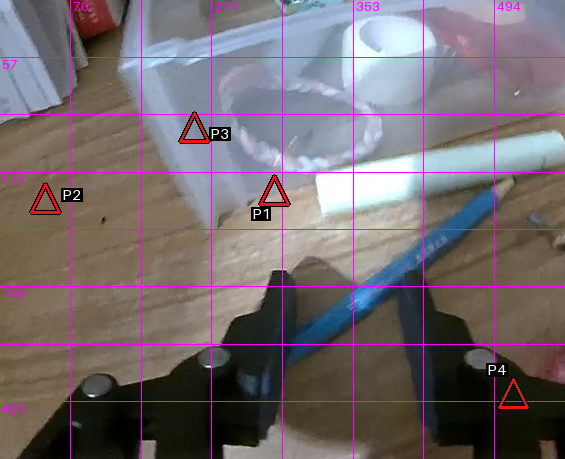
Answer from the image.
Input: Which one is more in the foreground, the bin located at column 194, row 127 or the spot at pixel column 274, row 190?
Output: the bin located at column 194, row 127
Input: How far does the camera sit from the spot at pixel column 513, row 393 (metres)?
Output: 0.064 m
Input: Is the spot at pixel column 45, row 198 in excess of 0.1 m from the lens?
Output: yes
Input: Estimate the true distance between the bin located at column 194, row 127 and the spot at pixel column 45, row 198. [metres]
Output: 0.115 m
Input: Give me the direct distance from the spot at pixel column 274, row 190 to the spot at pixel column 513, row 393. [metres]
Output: 0.110 m
